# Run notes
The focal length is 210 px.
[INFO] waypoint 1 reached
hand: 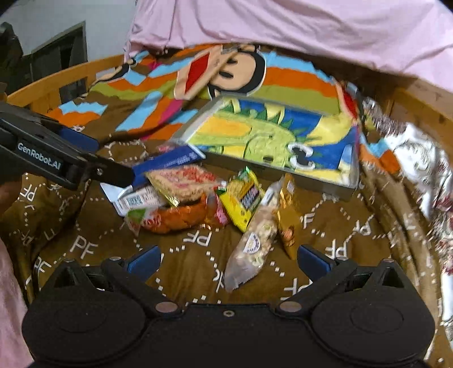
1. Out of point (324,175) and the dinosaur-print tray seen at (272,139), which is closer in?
Of point (324,175) and the dinosaur-print tray seen at (272,139), the camera is closer to point (324,175).
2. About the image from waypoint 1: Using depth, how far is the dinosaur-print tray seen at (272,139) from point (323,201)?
The straight-line distance between the dinosaur-print tray seen at (272,139) and point (323,201) is 8 inches.
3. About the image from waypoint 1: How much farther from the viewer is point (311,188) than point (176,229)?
The depth of point (311,188) minus the depth of point (176,229) comes out to 3 inches.
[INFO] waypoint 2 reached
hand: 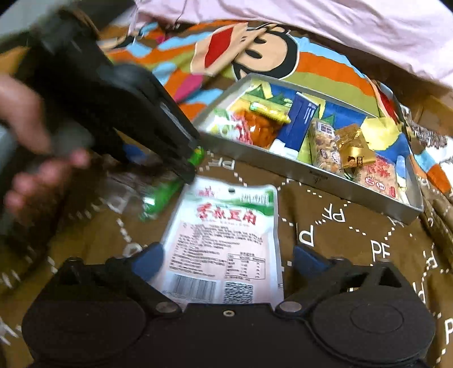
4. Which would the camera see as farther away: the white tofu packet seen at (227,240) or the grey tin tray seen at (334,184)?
Looking at the white tofu packet seen at (227,240) and the grey tin tray seen at (334,184), the one further back is the grey tin tray.
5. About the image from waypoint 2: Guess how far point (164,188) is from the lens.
Along the camera's viewing axis, point (164,188) is 7 inches out.
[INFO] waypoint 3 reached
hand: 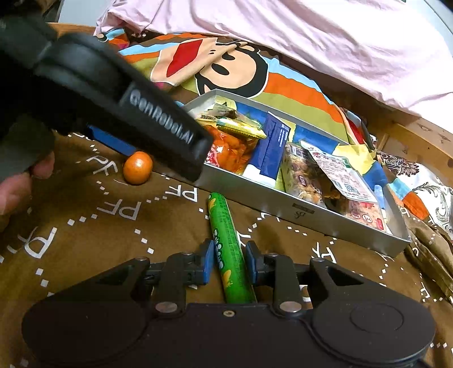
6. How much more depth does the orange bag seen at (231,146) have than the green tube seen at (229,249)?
The depth gap between the green tube seen at (229,249) and the farther orange bag seen at (231,146) is 4 inches.
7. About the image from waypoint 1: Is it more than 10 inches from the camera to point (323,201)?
yes
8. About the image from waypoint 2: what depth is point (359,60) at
Along the camera's viewing axis, point (359,60) is 20 inches out.
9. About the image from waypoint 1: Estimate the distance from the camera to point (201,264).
Seen from the camera, point (201,264) lies at a depth of 9 inches.
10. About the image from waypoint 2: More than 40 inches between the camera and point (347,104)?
no
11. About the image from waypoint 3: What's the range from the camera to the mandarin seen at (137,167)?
The distance between the camera and the mandarin seen at (137,167) comes out to 7 inches.
